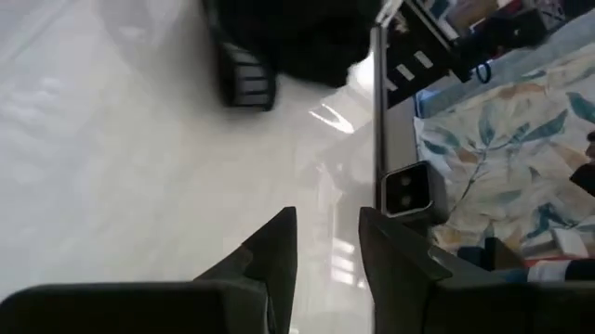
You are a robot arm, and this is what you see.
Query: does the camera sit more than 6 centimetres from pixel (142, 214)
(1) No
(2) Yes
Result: (2) Yes
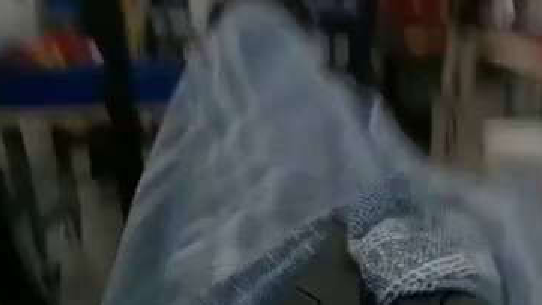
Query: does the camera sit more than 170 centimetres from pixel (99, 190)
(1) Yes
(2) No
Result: (1) Yes
